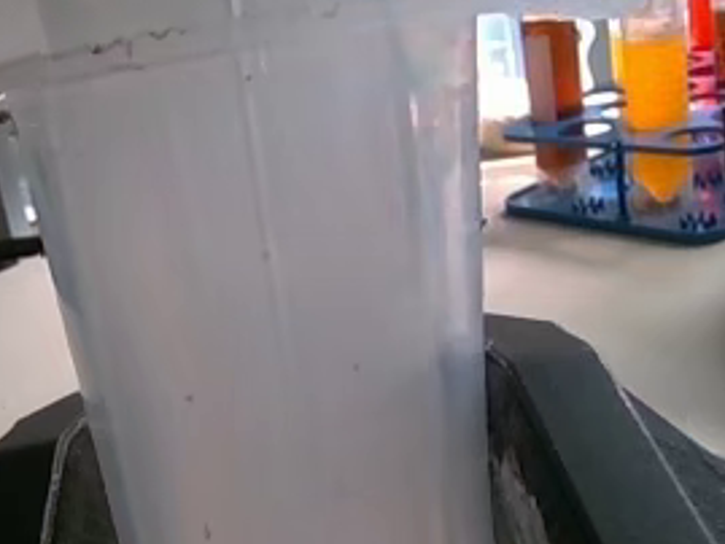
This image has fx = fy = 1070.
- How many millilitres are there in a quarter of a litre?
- 250 millilitres
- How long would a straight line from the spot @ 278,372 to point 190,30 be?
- My estimate is 0.024 metres.
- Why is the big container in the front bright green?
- It isn't green; the big container in the front is a cloudy, whitish translucent colour.
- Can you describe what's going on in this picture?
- A cloudy, translucent plastic container fills much of the close-up view, with dark gripper parts on both sides of it. Behind it, on a pale surface, several colourful items stand upright together near the upper right.
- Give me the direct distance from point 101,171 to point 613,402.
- That's roughly 0.039 metres.
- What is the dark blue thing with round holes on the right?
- A tube rack
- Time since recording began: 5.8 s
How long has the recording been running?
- The recording has been running for 5.8 seconds.
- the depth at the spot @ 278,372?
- Maybe 0.074 metres.
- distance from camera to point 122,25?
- Maybe 0.071 metres.
